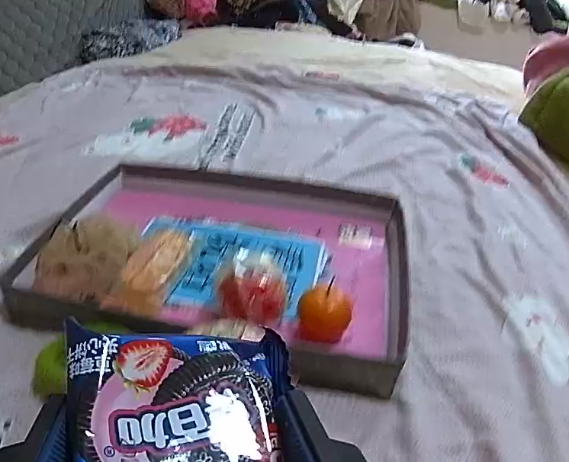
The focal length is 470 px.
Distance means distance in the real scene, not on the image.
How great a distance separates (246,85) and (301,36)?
81.4 centimetres

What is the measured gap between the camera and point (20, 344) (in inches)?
11.43

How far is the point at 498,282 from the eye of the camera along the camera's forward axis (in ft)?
1.293

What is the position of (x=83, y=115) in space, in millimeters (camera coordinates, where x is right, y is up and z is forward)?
(-317, 196, 697)

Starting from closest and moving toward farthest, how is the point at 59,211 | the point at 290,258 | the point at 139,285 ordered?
the point at 139,285 → the point at 290,258 → the point at 59,211

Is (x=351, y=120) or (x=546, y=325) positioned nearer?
(x=546, y=325)

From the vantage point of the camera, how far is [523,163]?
0.607m

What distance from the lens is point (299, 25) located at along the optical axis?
185.8 cm

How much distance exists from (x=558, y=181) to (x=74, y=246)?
0.587 metres

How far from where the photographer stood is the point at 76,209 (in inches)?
16.31

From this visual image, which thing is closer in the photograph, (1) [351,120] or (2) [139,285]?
(2) [139,285]

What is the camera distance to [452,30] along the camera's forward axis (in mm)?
2499

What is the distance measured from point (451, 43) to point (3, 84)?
7.977 feet

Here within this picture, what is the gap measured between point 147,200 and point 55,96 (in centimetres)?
48.2

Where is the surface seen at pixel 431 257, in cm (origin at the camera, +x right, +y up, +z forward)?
(13.9, -2.2, 42.6)

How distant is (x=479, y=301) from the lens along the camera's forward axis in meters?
0.370

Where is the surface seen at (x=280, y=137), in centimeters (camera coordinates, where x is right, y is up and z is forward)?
(-0.3, 12.8, 63.9)

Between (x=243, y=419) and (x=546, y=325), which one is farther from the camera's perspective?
(x=546, y=325)

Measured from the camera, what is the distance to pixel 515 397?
279 mm

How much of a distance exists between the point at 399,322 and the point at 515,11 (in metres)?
2.773

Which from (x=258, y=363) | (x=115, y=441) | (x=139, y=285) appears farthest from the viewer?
(x=139, y=285)

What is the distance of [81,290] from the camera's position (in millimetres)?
326

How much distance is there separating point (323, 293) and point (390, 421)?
0.099 metres
